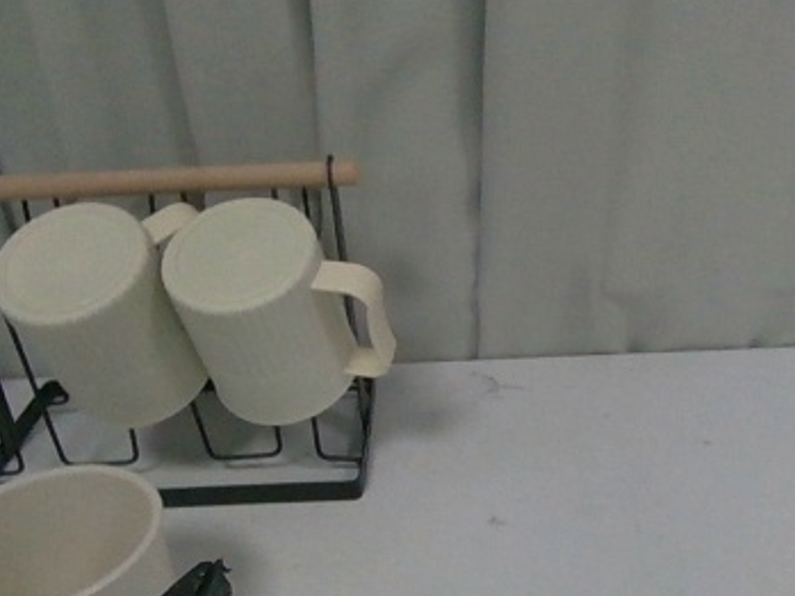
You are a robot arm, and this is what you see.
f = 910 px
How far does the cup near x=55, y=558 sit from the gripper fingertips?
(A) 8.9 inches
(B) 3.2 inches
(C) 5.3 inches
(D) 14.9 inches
D
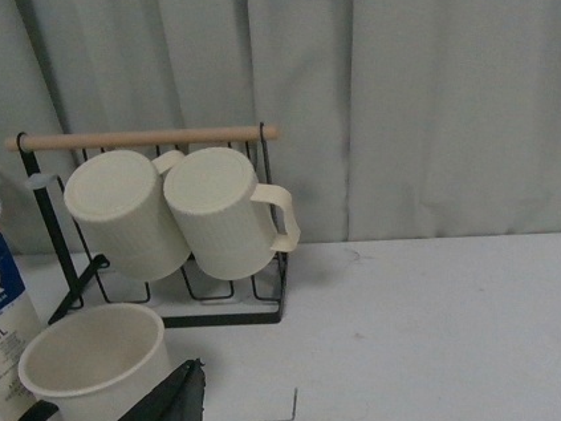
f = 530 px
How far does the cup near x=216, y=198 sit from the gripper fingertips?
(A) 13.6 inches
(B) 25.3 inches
A
